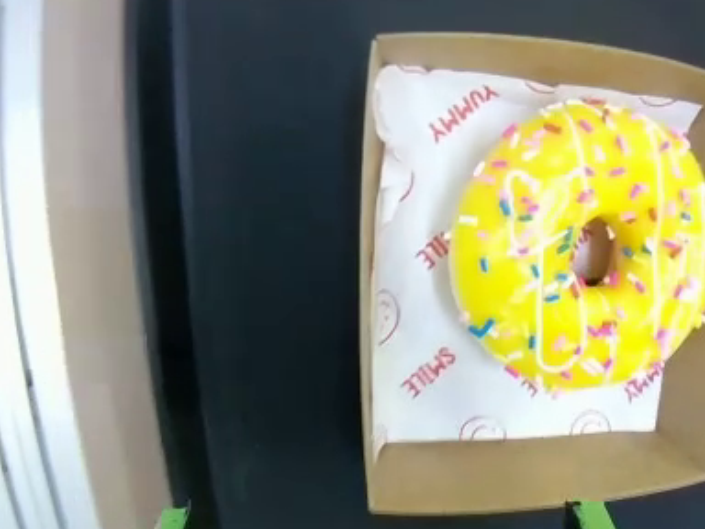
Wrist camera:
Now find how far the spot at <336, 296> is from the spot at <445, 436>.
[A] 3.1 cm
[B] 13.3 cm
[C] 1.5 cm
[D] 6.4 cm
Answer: D
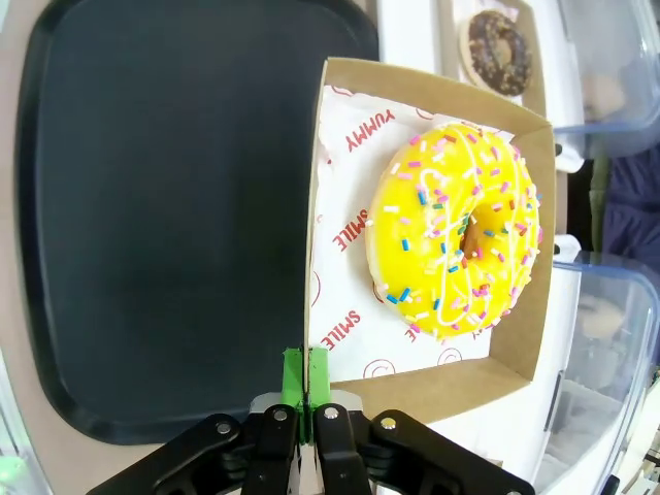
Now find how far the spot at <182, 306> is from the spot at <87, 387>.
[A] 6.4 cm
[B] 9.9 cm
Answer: B
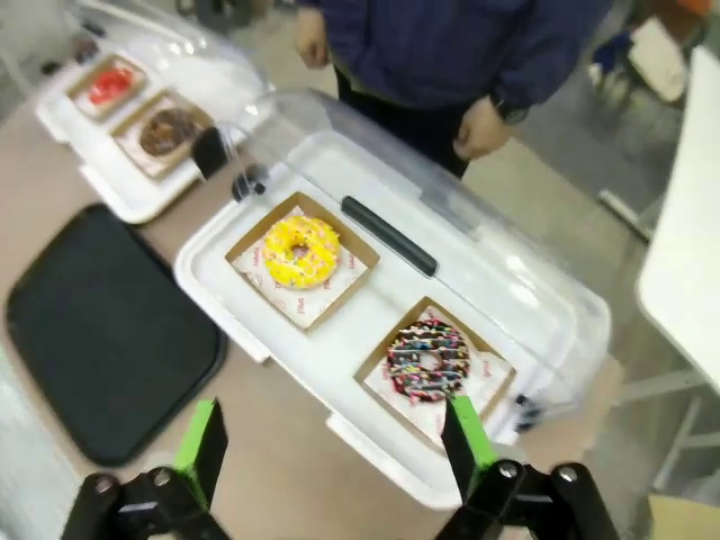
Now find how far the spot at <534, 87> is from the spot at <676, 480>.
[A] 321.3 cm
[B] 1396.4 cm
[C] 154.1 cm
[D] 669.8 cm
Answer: C
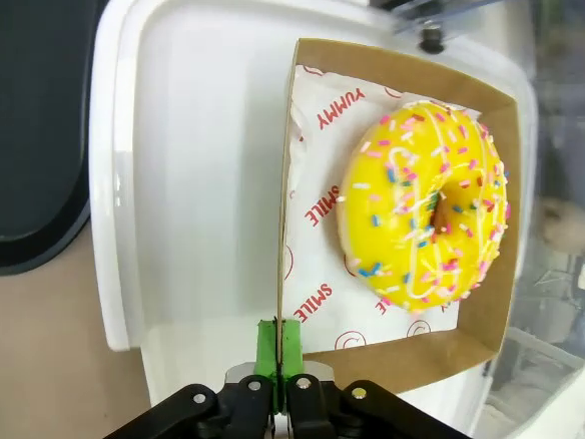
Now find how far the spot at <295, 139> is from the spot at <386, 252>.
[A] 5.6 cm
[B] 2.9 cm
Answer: A
